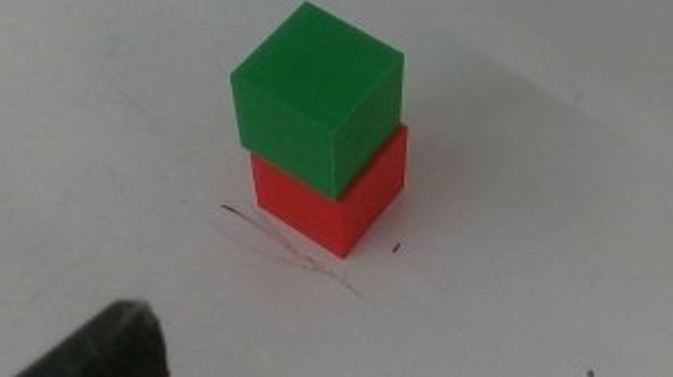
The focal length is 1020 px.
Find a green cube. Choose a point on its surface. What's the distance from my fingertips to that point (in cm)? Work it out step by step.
Where the fingertips would meet: pixel (484, 369), depth ≈ 11.9 cm
Green cube: pixel (319, 80), depth ≈ 40.6 cm
Forward = object depth - fingertip depth = 40.6 - 11.9 = 28.7 cm
Right of the fingertips ≈ -4.9 cm
Down from the fingertips ≈ -3.8 cm
Distance = √(forward² + right² + down²) = √(28.7² + (-4.9)² + (-3.8)²) = 29.4 cm
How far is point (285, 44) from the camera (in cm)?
41.5
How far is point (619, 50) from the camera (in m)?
0.558
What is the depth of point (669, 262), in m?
0.487
